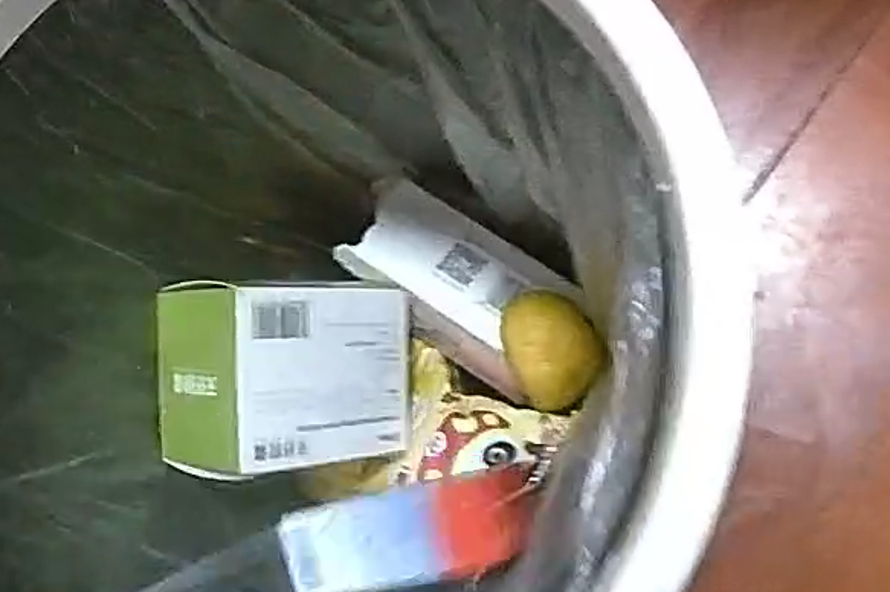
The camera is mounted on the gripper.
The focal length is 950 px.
Give your best guess for how wide the green-and-white box at pixel x=283, y=380 is. Report lengths in m. Leave out the unit.
0.067
Which one's further back, the green-and-white box at pixel x=283, y=380 or the white carton at pixel x=443, y=266?
white carton
What is the distance between the camera and the yellow fruit at pixel x=553, y=350? Report lengths in m. Leave out the unit.
0.372
What would the green-and-white box at pixel x=283, y=380 measure tip to tip? Report lengths in m. Leave out the unit.
0.100
what is distance of the yellow wrapper at pixel x=489, y=434 to the camera
Report lengths in m. Leave out the unit.
0.377
Guess how far the red-white-blue carton at pixel x=397, y=536 is from the lens. Report lengths in m. Leave out the unit.
0.350
